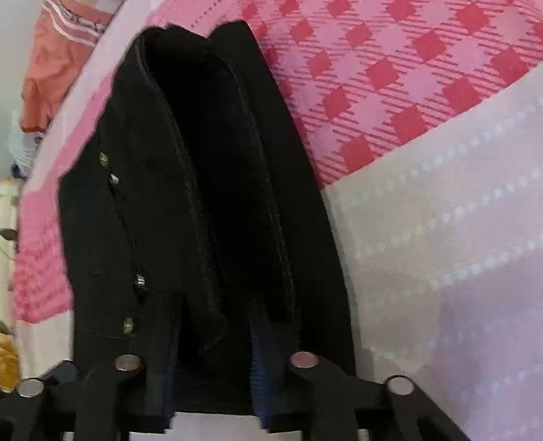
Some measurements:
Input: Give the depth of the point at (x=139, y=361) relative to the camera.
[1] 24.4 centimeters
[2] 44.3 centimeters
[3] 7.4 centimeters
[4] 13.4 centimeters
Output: 3
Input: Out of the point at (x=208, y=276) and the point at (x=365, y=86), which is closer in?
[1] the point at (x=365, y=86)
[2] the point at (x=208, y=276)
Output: 2
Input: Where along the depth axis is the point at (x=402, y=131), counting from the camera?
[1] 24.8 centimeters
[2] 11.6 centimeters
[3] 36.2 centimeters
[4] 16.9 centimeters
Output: 2
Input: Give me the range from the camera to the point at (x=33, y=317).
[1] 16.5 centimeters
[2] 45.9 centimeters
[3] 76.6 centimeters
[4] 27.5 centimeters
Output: 2
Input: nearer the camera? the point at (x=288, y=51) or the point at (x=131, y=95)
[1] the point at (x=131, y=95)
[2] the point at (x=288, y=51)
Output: 1
